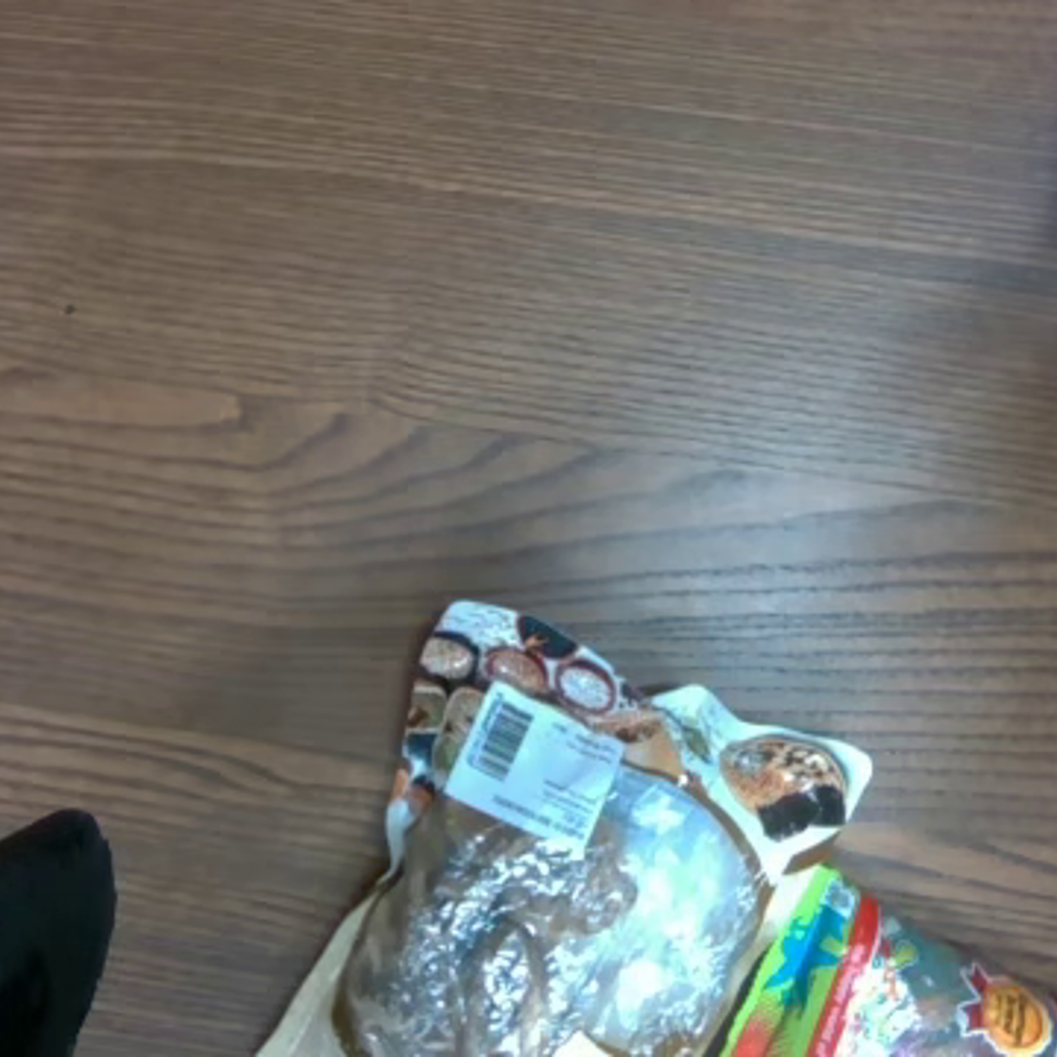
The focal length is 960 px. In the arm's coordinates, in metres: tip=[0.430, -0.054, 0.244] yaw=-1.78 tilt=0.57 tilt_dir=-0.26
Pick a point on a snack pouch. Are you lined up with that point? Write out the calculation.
Snack pouch: pixel (618, 820)
Going straight down, the gripper lands at: (577, 707)
Error right in the image ≈ 0.013 m
Error up in the image ≈ -0.035 m
Image right, in the arm's axes = (cos(yaw), sin(yaw)) = (cos(-1.78), sin(-1.78)) = (-0.208, -0.978)
Image up, in the arm's axes = (-sin(yaw), cos(yaw)) = (0.978, -0.208)
Move = error right · image right + error up · image up = 0.013 · (-0.208, -0.978) + (-0.035) · (0.978, -0.208) = (-0.037, -0.005) m
Goal = tip + move = (0.430, -0.054) + (-0.037, -0.005) = (0.393, -0.059) m
Length of the move = √((-0.037)² + (-0.005)²) = 0.037 m
Lined up (within 0.02 m)? 0.037 ≥ 0.02, so no
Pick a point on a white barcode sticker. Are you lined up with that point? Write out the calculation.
White barcode sticker: pixel (532, 773)
Going straight down, the gripper lands at: (577, 707)
Error right in the image ≈ -0.015 m
Error up in the image ≈ -0.022 m
Image right, in the arm's axes = (cos(yaw), sin(yaw)) = (cos(-1.78), sin(-1.78)) = (-0.208, -0.978)
Image up, in the arm's axes = (-sin(yaw), cos(yaw)) = (0.978, -0.208)
Move = error right · image right + error up · image up = -0.015 · (-0.208, -0.978) + (-0.022) · (0.978, -0.208) = (-0.018, 0.019) m
Goal = tip + move = (0.430, -0.054) + (-0.018, 0.019) = (0.412, -0.035) m
Length of the move = √((-0.018)² + 0.019²) = 0.026 m
Lined up (within 0.02 m)? 0.026 ≥ 0.02, so no
